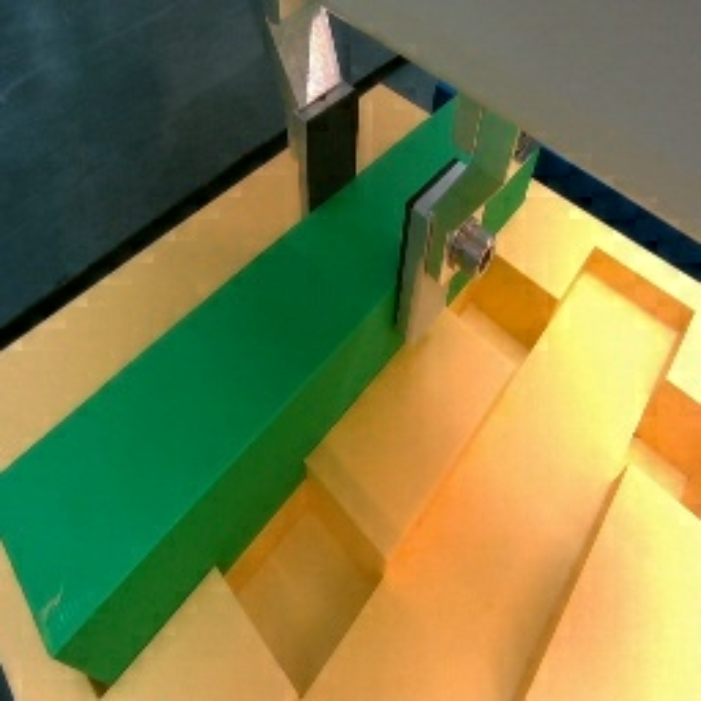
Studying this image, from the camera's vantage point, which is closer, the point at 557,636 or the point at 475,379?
the point at 557,636

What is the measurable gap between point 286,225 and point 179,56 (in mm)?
146

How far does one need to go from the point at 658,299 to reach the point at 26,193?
0.978 feet

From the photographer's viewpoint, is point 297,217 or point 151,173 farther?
point 151,173

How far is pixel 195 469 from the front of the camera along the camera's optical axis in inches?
3.80

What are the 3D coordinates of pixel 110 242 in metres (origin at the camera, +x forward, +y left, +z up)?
(0.244, 0.132, 0.048)

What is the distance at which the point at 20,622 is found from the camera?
0.350ft

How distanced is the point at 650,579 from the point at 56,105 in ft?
0.97

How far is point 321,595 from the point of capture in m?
0.13

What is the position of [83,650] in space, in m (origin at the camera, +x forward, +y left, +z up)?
(0.085, 0.052, -0.045)

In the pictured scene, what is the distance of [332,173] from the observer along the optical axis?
143mm

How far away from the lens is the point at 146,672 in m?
0.10

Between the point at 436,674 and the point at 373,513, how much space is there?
0.04 metres

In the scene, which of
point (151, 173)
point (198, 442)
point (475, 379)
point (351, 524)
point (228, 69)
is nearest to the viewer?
point (198, 442)

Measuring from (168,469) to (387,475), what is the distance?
0.205ft

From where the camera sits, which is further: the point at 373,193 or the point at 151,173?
the point at 151,173

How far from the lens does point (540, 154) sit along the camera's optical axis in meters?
0.25

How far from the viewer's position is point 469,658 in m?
0.11

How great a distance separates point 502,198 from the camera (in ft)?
0.54

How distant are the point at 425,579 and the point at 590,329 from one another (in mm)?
104

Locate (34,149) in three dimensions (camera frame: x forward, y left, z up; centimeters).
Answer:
(22.1, 16.0, 8.0)

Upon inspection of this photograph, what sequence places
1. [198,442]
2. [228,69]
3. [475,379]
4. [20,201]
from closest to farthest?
[198,442], [475,379], [20,201], [228,69]

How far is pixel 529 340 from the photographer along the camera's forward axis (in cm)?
17.9
